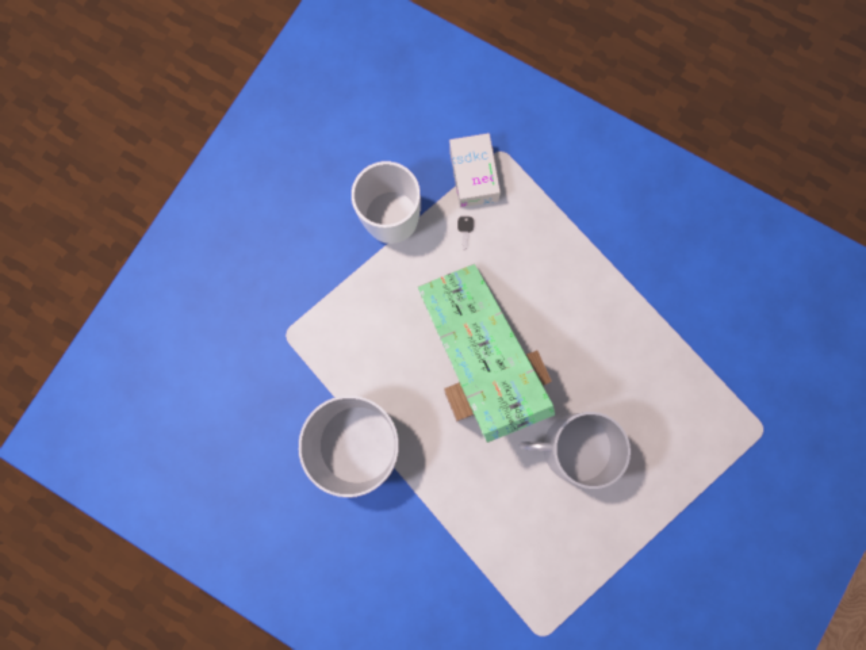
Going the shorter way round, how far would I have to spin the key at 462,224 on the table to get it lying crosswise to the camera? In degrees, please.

86

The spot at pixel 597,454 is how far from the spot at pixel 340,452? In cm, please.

33.6

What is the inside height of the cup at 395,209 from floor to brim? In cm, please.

9.1

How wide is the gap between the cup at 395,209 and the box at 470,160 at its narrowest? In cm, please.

5.4

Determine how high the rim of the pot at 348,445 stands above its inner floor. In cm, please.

8.7

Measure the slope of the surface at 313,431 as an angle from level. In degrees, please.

84

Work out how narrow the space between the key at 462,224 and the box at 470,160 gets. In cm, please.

1.2

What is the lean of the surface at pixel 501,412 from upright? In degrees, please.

56

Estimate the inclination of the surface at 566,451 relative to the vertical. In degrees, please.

90

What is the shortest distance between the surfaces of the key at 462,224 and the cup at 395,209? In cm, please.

5.4

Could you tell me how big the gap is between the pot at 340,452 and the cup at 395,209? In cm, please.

21.0

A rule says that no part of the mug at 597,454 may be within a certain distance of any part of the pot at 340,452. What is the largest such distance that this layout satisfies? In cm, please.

14.9

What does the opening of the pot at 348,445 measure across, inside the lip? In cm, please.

11.4

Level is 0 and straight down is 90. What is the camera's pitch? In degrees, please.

81

